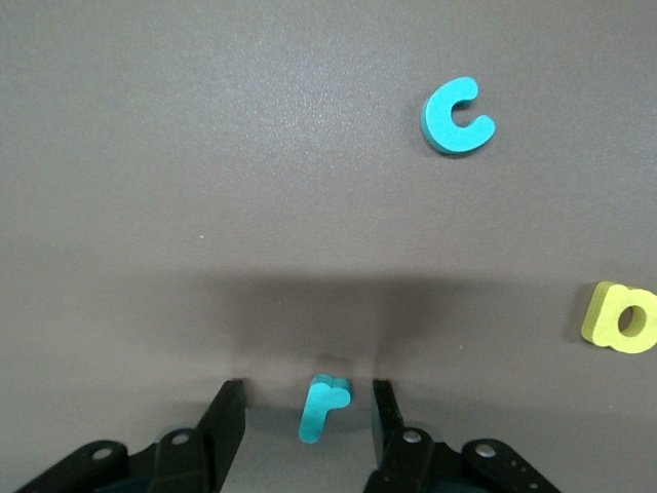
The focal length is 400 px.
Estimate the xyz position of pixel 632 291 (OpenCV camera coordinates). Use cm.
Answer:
(10.9, 1.5, 14.3)

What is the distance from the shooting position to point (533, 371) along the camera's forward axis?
0.15 meters

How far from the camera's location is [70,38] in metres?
0.14

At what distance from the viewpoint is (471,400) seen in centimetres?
15.6

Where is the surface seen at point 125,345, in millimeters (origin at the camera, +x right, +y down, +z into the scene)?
(-81, 37, 156)

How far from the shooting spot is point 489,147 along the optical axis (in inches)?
5.70

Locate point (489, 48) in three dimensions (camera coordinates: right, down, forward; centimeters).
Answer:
(5.6, -7.2, 14.1)

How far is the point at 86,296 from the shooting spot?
0.15 meters

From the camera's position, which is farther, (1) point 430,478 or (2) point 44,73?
(2) point 44,73

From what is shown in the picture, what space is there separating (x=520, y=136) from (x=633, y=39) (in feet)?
0.16

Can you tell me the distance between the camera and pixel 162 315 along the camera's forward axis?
0.507 ft

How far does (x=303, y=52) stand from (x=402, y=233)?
0.245 ft

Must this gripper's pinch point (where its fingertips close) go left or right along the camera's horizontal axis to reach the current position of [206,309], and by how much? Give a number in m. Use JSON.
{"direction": "left", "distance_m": 0.038}

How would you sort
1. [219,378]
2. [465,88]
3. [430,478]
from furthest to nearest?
[219,378]
[465,88]
[430,478]

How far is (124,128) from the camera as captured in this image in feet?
0.48

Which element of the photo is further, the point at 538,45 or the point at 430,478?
the point at 538,45

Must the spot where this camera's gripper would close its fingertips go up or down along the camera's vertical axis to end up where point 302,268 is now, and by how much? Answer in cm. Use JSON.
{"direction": "up", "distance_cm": 5.6}

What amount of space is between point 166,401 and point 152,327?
31 mm

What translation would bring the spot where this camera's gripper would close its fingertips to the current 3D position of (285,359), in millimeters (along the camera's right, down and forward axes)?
(-8, -20, -8)

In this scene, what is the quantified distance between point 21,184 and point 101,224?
0.03m

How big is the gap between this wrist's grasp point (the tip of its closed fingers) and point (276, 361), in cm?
2.4

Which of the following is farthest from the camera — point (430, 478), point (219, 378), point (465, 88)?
point (219, 378)

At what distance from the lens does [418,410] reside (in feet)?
0.52

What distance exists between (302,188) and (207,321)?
63 millimetres

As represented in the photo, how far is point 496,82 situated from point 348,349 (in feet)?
0.37

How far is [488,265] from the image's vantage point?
0.15m
